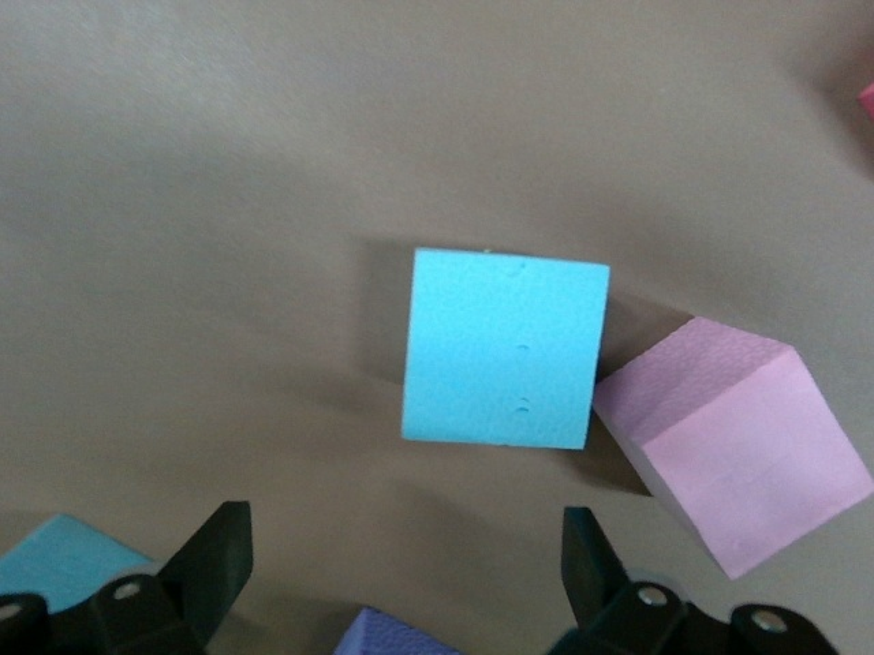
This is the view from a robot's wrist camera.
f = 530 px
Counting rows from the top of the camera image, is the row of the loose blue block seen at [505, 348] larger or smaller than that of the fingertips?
The row number is smaller for the loose blue block seen at [505, 348].
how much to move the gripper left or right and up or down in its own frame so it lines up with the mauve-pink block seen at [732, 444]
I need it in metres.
To line the gripper up with the mauve-pink block seen at [732, 444] in its own frame, it should move 0.107 m right and 0.024 m up.
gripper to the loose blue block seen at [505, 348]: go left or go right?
Relative to the gripper, the loose blue block seen at [505, 348] is on the right.
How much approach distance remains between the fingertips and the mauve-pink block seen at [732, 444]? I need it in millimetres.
In the pointing direction, the distance still to close between the jaws and the mauve-pink block seen at [732, 444] is 13 mm.
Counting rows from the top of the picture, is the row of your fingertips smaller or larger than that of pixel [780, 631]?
The row number is smaller for the fingertips.
